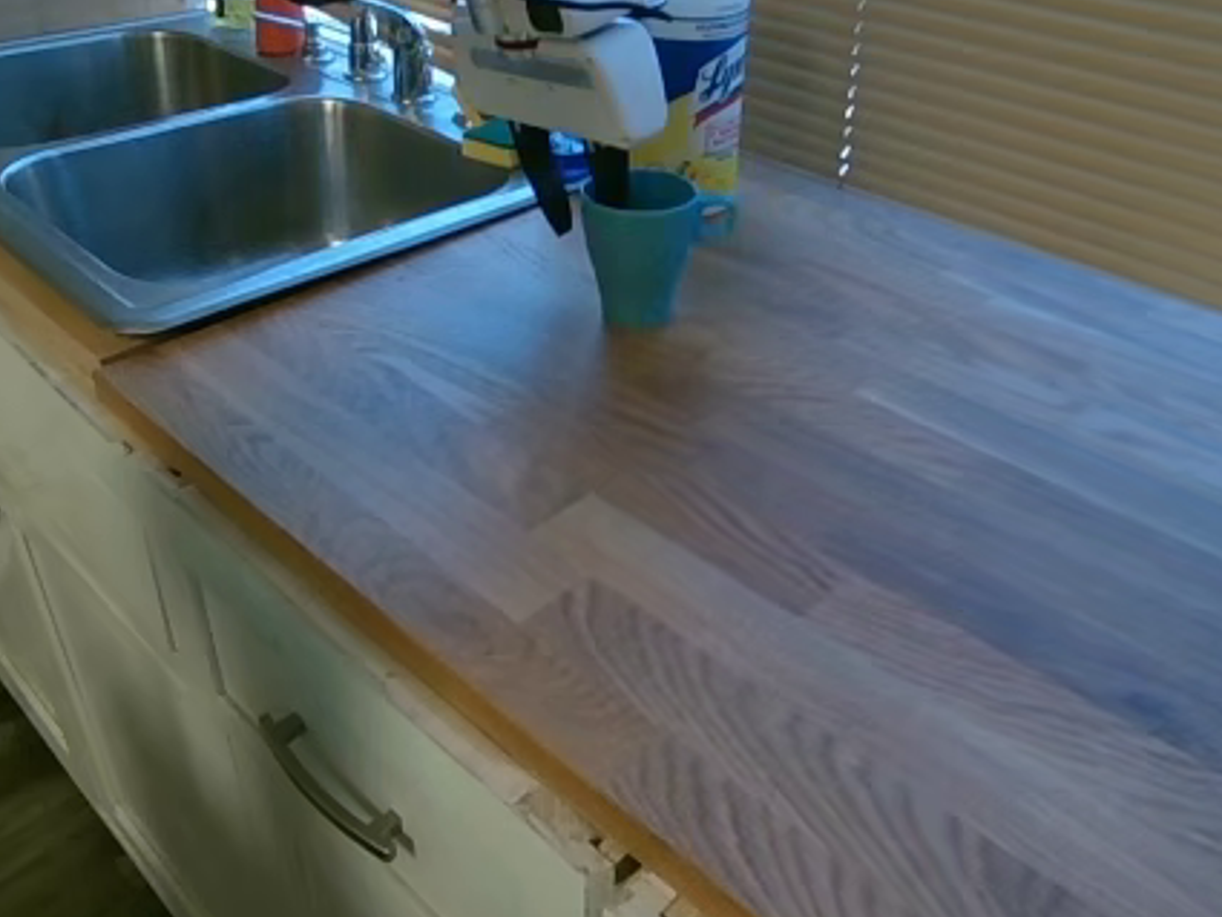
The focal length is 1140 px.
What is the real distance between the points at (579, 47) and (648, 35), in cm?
4.6
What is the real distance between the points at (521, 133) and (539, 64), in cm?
8.0
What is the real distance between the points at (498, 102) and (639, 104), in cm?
15.2
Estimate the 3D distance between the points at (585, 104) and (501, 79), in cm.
9.5
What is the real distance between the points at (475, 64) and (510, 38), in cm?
8.3
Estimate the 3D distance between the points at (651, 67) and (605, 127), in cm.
5.0
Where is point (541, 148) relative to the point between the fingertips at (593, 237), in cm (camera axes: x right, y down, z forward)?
-3.8, -6.4, -1.6
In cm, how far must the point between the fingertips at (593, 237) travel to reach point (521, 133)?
9.3
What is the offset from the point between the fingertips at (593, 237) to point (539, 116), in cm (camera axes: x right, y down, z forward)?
-3.8, -7.7, -6.2
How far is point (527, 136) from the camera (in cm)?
83.9
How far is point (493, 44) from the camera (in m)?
0.799
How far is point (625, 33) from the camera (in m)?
0.711
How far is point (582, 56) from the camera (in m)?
0.709
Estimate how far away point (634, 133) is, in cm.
72.4
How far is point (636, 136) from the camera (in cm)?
72.7
